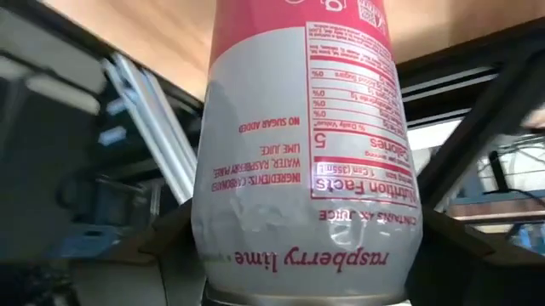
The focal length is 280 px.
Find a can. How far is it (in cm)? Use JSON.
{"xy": [307, 213], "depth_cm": 6.3}
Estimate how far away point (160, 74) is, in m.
0.20
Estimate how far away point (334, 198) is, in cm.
6.4
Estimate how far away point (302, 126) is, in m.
0.07
